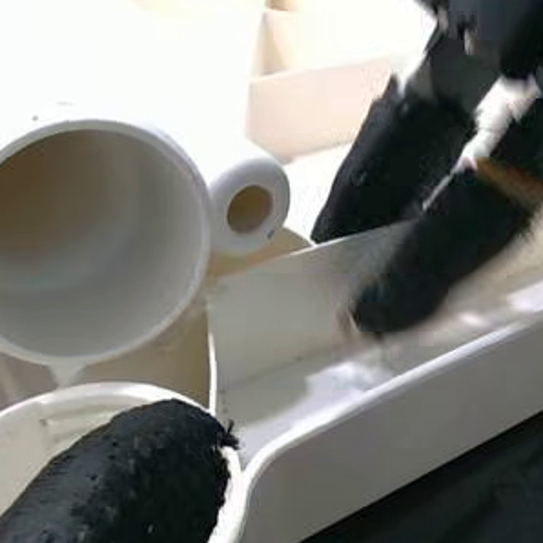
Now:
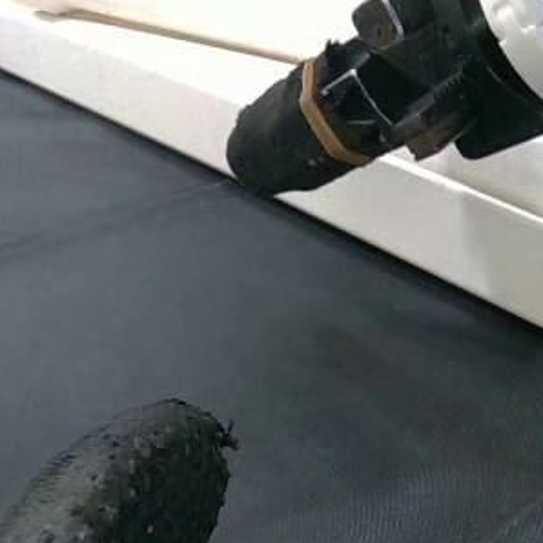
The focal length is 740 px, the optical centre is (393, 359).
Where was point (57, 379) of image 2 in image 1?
hidden
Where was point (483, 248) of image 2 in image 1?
hidden
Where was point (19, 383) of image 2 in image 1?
out of view
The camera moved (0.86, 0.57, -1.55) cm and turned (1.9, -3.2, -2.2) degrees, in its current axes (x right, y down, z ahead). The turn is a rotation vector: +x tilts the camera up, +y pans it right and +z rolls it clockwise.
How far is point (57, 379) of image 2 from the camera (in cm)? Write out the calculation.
In image 1: hidden, so can't triangulate
Depth by eye ~ 23.6 cm
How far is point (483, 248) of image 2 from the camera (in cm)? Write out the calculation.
In image 1: hidden, so can't triangulate
Depth by eye ~ 24.8 cm
